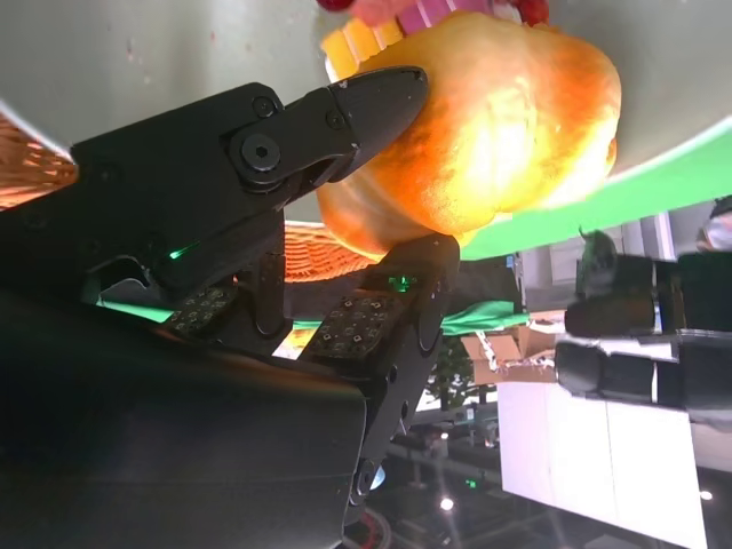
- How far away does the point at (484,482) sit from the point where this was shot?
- 4615 mm
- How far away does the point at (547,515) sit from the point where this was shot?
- 4181 mm
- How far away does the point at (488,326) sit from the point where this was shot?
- 1176 mm
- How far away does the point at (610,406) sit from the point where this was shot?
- 1998 mm
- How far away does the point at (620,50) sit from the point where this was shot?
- 157 mm
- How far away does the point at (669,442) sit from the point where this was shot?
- 1819 mm
